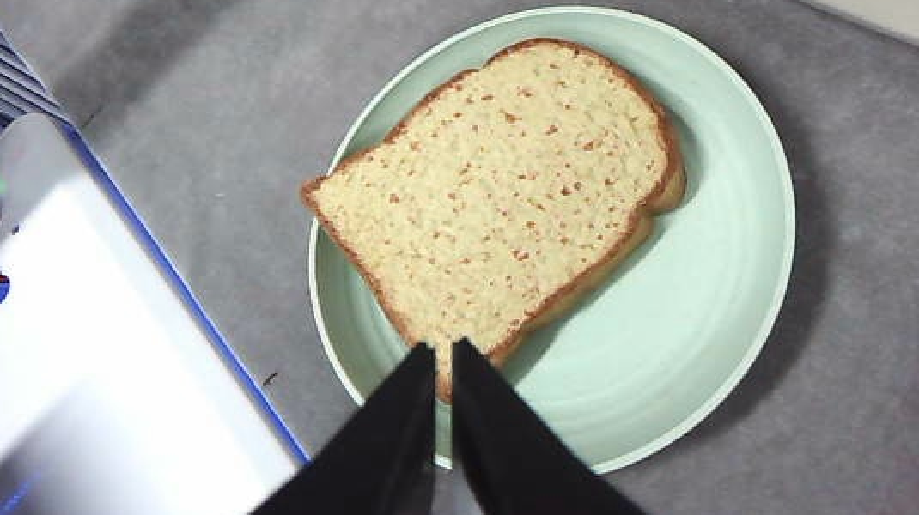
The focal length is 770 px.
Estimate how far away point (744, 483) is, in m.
0.270
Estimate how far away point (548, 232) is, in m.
0.304
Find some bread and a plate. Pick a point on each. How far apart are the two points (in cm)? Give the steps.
Bread: pixel (531, 170), depth ≈ 31.6 cm
Plate: pixel (622, 376), depth ≈ 29.7 cm
Offset in the image plane ≈ 8.5 cm
Depth offset = 31.6 − 29.7 = 1.9 cm
Distance = √(offset in the image plane² + depth offset²) = √(8.5² + 1.9²) = 8.7 cm
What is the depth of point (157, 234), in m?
0.426
